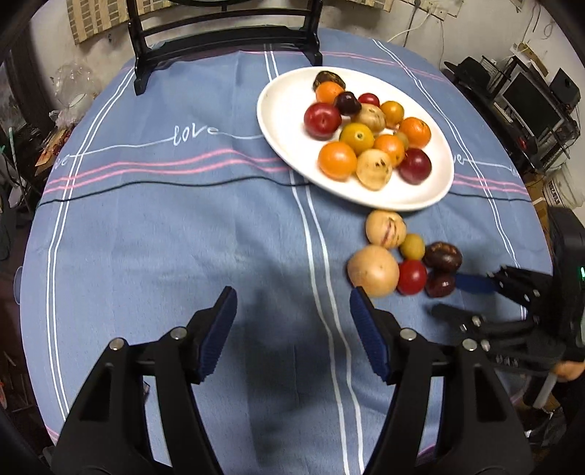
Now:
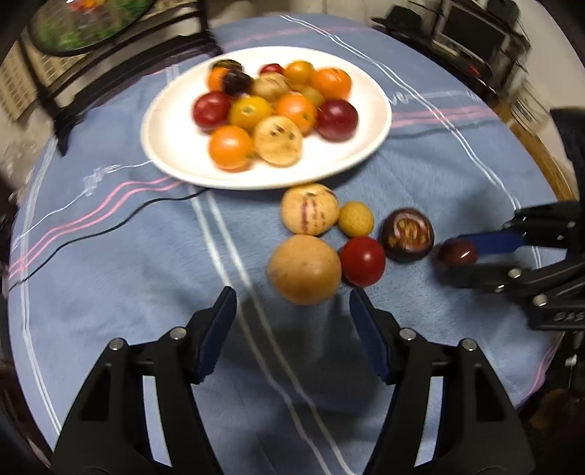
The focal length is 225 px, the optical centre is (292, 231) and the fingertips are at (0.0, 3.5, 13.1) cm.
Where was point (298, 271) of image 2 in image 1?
[375, 272]
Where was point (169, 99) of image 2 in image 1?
[276, 89]
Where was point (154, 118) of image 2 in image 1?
[265, 102]
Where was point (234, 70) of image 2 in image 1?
[342, 89]
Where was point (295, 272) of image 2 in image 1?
[373, 272]
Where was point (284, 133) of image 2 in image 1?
[384, 167]
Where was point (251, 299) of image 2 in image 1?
[326, 283]
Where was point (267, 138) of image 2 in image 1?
[371, 166]
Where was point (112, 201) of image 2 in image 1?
[208, 161]
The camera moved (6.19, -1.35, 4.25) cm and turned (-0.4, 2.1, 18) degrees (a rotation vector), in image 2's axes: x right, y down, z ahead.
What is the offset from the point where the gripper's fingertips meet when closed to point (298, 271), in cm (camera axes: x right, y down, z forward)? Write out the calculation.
Same point in image 1: (375, 272)
Lens distortion: too large to triangulate
Depth by eye ≈ 12.4 cm
Right of the camera = (x − centre x) × depth ÷ focal length = (298 − 292) × 12.4 ÷ 225 = 0.3 cm
Down from the camera = (y − centre y) × depth ÷ focal length = (271 − 231) × 12.4 ÷ 225 = 2.2 cm
Offset = (right, down, depth) − fingertips = (0.3, 2.2, 12.4) − (0.0, 3.5, 13.1) = (0.3, -1.3, -0.7) cm
Would the fingertips close on that exact spot? maybe
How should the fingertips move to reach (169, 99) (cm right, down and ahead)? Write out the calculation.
Same point in image 1: (276, 89)
Lens distortion: too large to triangulate
Depth by eye ≈ 20.1 cm
Right of the camera ≈ -14.5 cm
Down from the camera ≈ -15.5 cm
Offset = (right, down, depth) − fingertips = (-14.5, -15.5, 20.1) − (0.0, 3.5, 13.1) = (-14.5, -19.0, 7.0) cm
Would the fingertips close on that exact spot? no
